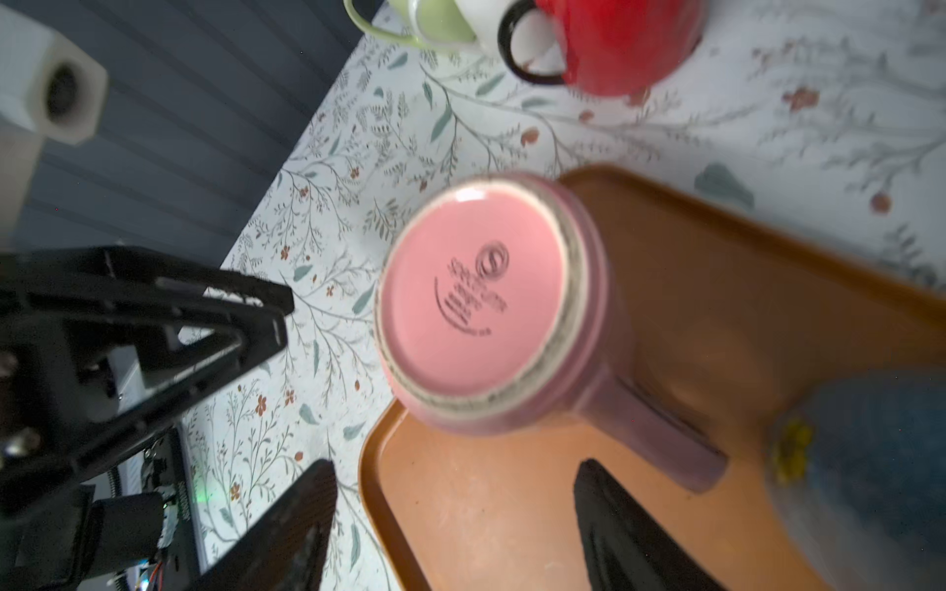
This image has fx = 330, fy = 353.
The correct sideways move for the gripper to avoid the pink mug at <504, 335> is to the left.
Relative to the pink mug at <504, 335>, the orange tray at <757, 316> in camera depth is farther.
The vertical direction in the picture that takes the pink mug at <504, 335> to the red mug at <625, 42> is up.
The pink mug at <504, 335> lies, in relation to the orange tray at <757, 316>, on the left side of it in the image.
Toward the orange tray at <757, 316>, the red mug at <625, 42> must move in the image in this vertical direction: down.
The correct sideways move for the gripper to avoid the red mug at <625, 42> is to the left.
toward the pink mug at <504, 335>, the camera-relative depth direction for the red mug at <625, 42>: closer
